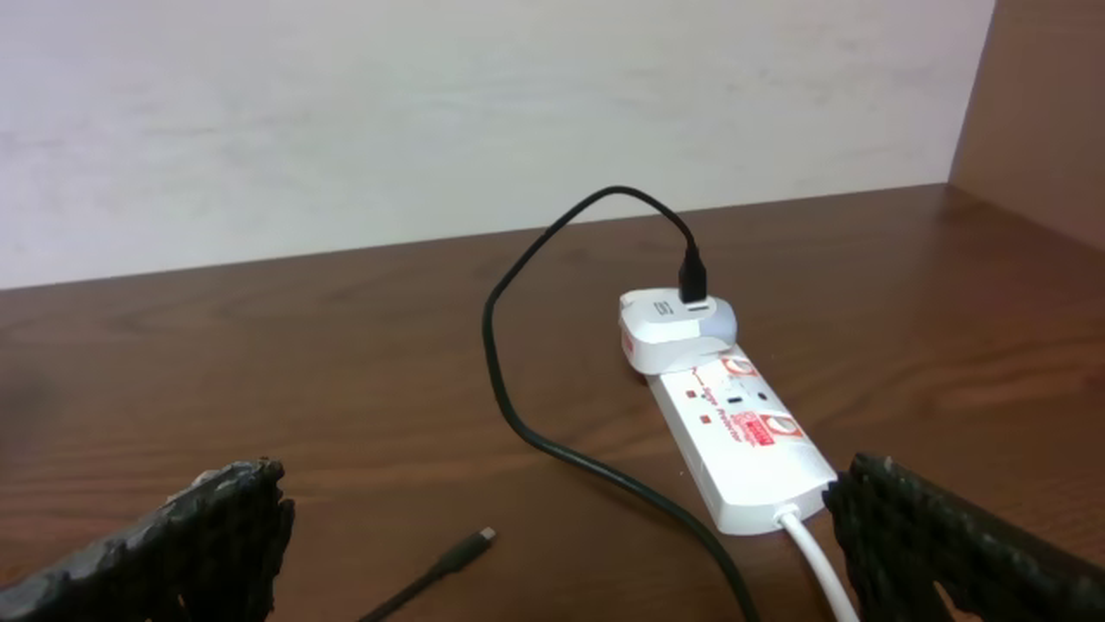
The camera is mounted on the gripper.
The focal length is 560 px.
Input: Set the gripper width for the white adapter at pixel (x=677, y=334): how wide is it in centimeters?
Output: That'd be about 7.0 cm.
